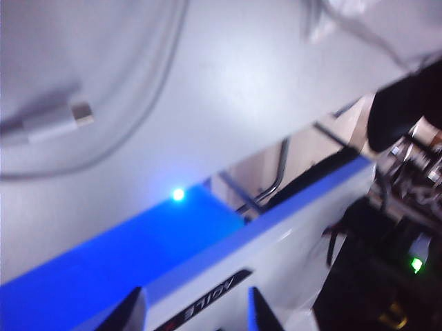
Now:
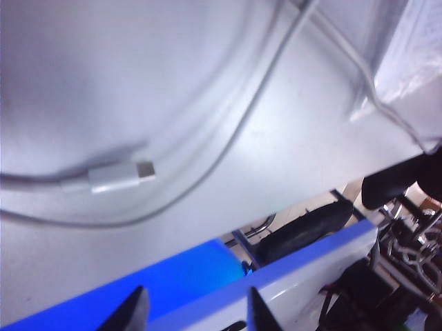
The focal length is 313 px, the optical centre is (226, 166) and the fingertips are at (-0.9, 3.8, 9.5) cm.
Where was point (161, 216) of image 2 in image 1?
[111, 159]
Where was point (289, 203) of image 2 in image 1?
[269, 139]
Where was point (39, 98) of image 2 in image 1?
out of view
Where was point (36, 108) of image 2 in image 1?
out of view
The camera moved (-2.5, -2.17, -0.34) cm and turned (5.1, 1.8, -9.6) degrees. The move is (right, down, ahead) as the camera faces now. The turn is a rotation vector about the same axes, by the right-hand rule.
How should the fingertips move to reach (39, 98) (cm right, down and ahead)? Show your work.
Same point in image 1: out of view, so can't triangulate
Estimated depth ≈ 9.7 cm
Right of the camera = (x - centre x) × depth / focal length = (39 - 226) × 9.7 / 313 = -5.8 cm
Down from the camera = (y - centre y) × depth / focal length = (98 - 166) × 9.7 / 313 = -2.1 cm
From the fingertips = (right, down, depth) - fingertips = (-5.8, -2.1, 9.7) - (-0.9, 3.8, 9.5) = (-4.9, -5.9, 0.2) cm
If I closed now, would that point be between the fingertips? no
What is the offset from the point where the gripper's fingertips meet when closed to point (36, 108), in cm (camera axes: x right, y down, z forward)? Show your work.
Same point in image 1: out of view, so can't triangulate
Estimated depth ≈ 9.9 cm
Right of the camera = (x - centre x) × depth / focal length = (36 - 226) × 9.9 / 313 = -6.0 cm
Down from the camera = (y - centre y) × depth / focal length = (108 - 166) × 9.9 / 313 = -1.8 cm
From the fingertips = (right, down, depth) - fingertips = (-6.0, -1.8, 9.9) - (-0.9, 3.8, 9.5) = (-5.1, -5.6, 0.4) cm
If I closed now, would that point be between the fingertips? no
